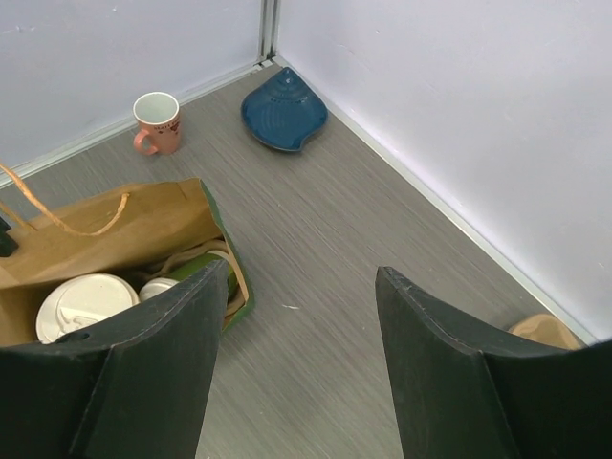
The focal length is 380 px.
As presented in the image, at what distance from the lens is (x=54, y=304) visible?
34.8 centimetres

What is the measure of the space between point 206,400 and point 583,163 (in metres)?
0.564

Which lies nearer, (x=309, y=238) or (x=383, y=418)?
(x=383, y=418)

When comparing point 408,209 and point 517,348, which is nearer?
point 517,348

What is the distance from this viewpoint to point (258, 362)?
507mm

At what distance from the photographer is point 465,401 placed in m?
0.068

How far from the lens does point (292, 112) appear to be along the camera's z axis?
2.300 feet

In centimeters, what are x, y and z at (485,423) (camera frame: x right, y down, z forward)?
(3.0, 3.3, 6.3)

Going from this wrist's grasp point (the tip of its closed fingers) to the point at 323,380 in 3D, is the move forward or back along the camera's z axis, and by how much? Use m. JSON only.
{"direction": "forward", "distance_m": 0.360}

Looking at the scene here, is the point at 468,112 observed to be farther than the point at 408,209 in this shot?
No

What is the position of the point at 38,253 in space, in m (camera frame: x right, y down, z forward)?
(-0.223, 0.021, 0.307)

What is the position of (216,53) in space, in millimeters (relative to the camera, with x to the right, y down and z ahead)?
(-186, -360, 761)

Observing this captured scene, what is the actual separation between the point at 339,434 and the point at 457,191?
0.451 metres

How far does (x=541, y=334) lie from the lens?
0.555 metres

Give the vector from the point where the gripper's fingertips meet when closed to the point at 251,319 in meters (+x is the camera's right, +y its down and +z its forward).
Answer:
(-0.076, 0.111, 0.384)

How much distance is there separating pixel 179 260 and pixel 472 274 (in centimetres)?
46.6

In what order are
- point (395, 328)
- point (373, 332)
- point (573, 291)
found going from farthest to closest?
point (573, 291)
point (373, 332)
point (395, 328)

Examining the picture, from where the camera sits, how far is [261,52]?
0.831m

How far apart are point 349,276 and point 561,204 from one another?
0.331 metres

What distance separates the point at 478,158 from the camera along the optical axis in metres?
0.606

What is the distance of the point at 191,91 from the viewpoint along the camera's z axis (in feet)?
2.470

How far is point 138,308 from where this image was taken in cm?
9.7

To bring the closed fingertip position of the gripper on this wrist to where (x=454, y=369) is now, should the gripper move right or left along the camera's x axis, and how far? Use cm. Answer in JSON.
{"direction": "right", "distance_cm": 3.1}

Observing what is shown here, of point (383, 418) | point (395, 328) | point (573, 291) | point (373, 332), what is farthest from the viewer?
point (573, 291)

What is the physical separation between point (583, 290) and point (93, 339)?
2.347ft

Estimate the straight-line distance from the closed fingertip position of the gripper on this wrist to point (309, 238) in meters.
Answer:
0.460

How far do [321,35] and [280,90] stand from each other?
0.129 metres
